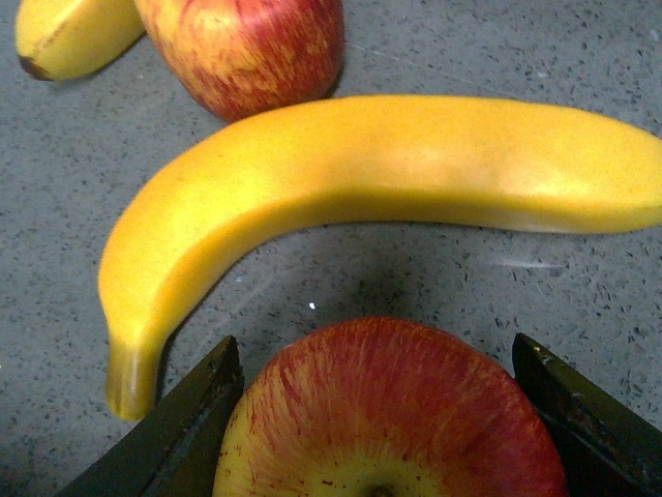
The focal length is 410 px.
**Which image direction, right or left, takes a centred tool away from the banana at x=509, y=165?**
Left.

**If you subtract the horizontal image position of the banana from that of the apple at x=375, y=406, measured from the left edge, is the result positive?**
No.

**If the banana were picked up and set down right beside the apple, would it have moved mostly away from the camera or toward the camera?**
Toward the camera.

**Trimming the image from the bottom edge upward, which of the apple or the banana stays visible longer?**
The banana.

